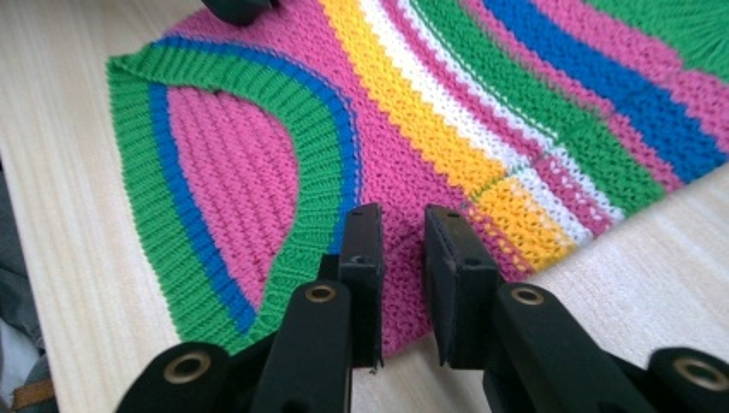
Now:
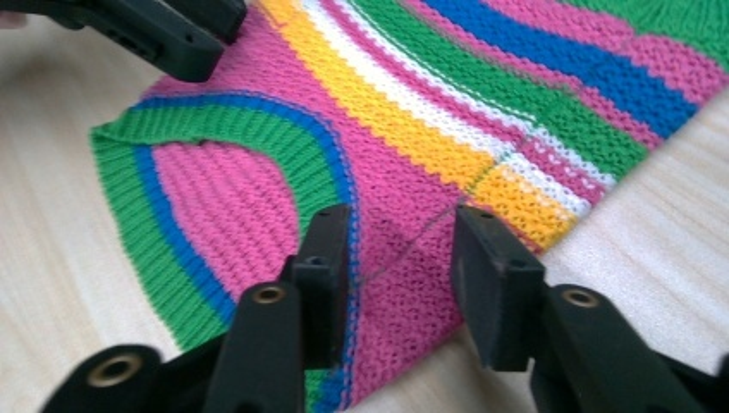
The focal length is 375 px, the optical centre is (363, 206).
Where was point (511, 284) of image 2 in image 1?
on the gripper
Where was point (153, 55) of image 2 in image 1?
moved
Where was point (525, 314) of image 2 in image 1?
on the gripper
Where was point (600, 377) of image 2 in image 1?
on the gripper
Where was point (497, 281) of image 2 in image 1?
on the gripper
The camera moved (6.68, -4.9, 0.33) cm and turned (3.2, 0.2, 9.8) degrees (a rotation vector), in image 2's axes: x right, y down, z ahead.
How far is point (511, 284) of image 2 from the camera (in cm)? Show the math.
In image 1: it moves with the camera, so can't triangulate
Depth ~ 6.6 cm
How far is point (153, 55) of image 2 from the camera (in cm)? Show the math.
In image 1: it moved, so can't triangulate
Depth ~ 13.8 cm
